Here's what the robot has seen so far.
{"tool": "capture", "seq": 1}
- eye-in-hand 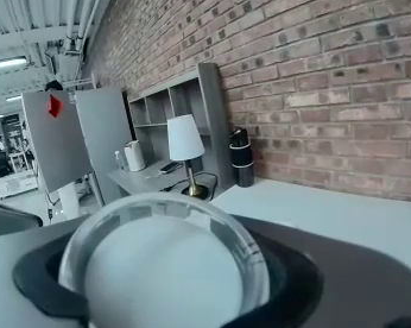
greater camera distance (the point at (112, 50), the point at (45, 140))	The point at (112, 50).
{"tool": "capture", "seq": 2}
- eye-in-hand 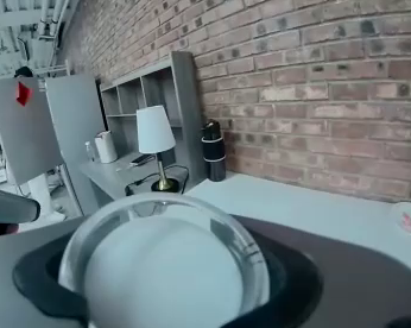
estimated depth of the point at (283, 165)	0.71 m.
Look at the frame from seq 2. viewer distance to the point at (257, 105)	0.67 m.
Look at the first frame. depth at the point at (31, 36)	1.52 m.
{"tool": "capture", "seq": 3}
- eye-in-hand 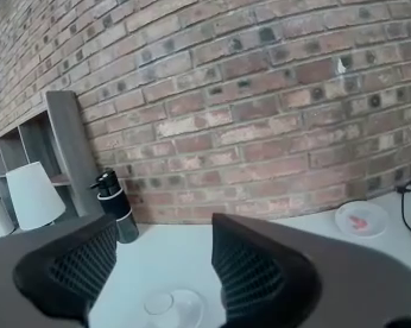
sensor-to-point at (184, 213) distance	0.63 m.
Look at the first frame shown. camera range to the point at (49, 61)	2.41 m.
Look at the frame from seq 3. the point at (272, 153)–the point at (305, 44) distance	0.30 m.
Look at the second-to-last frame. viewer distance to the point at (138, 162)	1.11 m.
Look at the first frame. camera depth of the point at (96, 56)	2.19 m.
